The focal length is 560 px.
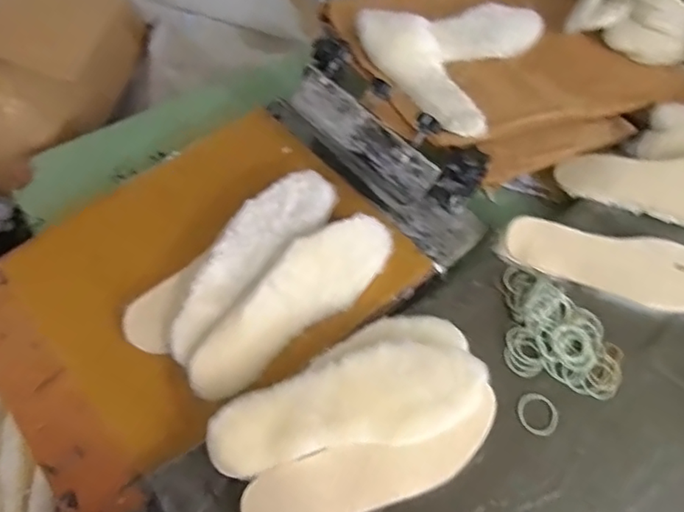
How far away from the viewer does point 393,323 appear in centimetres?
62.2

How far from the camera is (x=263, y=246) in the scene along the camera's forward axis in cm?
66.0

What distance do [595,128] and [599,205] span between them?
12.9 cm

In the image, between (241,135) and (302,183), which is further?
(241,135)

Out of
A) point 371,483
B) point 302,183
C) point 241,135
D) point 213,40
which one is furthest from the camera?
point 213,40

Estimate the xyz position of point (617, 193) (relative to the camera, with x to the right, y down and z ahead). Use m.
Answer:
(0.367, -0.083, 0.751)

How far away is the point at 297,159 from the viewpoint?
78.2 cm

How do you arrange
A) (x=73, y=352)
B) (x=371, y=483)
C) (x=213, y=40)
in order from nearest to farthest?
(x=371, y=483) → (x=73, y=352) → (x=213, y=40)

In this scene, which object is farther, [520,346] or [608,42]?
[608,42]

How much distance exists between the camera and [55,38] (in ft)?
2.718

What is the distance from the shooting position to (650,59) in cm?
86.8

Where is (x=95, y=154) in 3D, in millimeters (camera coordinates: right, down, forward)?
(-372, -154, 851)

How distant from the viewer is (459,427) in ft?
1.828

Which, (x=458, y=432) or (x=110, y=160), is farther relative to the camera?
(x=110, y=160)

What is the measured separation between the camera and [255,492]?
526mm

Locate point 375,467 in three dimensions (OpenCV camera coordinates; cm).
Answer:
(3.2, 20.2, 53.7)

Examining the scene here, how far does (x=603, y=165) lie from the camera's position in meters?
0.773

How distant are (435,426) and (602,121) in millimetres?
524

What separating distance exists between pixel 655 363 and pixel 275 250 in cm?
45.4

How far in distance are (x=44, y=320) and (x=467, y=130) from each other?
22.11 inches

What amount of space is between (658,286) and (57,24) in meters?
0.892

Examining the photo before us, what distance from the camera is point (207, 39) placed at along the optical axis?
3.615ft

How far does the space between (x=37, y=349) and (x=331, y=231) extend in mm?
355
